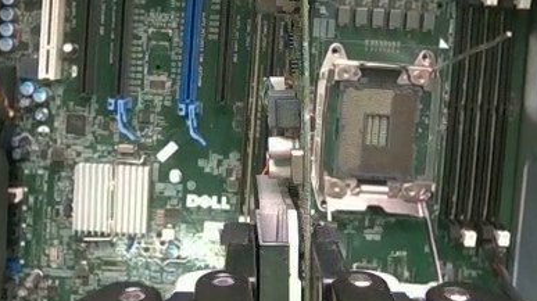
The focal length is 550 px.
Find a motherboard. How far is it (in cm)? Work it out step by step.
Location: (157, 78)
Edges: (19, 99), (467, 93)
Size in pixels = sqrt((467 - 19)**2 + (99 - 93)**2) = 448 px
Real size ~ 26.9 cm
Distance from the camera = focal length * real size / size in pixels = 550 * 26.9 / 448 = 33.0 cm
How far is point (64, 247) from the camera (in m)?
0.328
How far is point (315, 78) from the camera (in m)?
0.332
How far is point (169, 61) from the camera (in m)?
0.328
